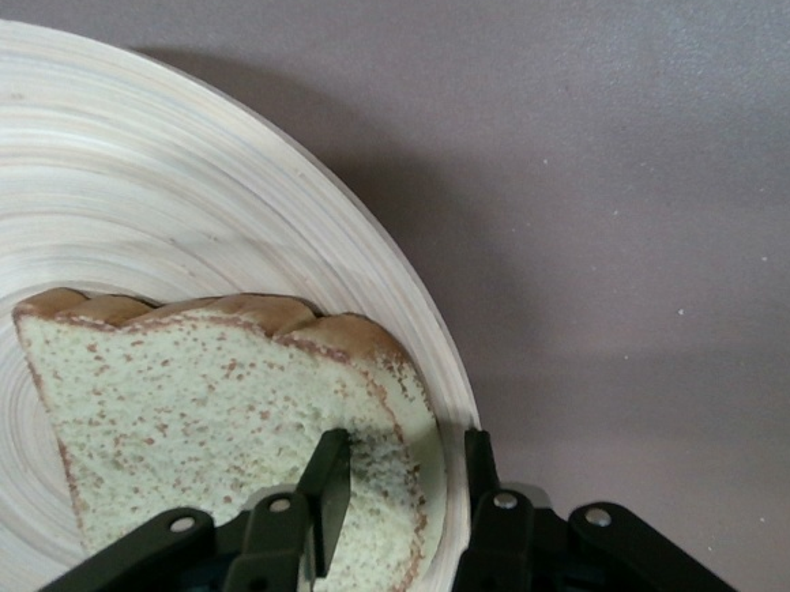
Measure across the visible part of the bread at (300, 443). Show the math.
True size ≈ 12.7 cm
Opposite edges: (56, 436), (440, 447)
Size in the image = sqrt((440 - 56)^2 + (447 - 436)^2) = 384 px
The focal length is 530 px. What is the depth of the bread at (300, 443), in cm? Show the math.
Depth = focal length * true size / size in the image = 530 * 12.7 / 384 = 17.5 cm
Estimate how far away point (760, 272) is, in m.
0.17
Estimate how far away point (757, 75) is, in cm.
15.8
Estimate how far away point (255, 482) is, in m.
0.16
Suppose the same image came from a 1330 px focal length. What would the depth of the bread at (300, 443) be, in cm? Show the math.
Depth = focal length * true size / size in the image = 1330 * 12.7 / 384 = 44.0 cm
